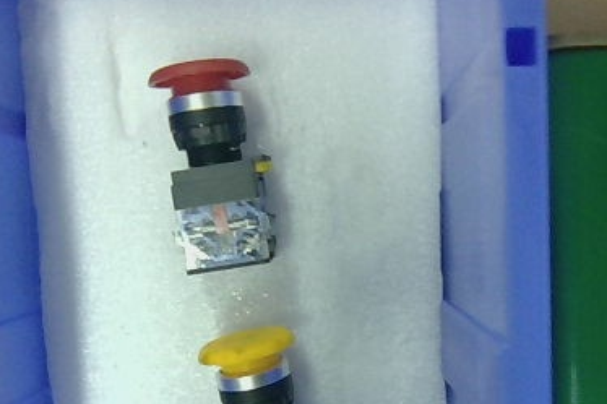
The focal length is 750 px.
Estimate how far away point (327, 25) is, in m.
0.310
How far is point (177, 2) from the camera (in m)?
0.311
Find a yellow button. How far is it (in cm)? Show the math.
Position in the image: (247, 352)
Endpoints: (201, 362), (293, 343)
Span in pixels = √((293 - 201)² + (362 - 343)²) = 94 px
Physical span ≈ 3.8 cm
Distance from the camera = focal length · physical span / span in pixels = 750 · 3.8 / 94 = 30.3 cm
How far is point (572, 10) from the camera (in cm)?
33.2
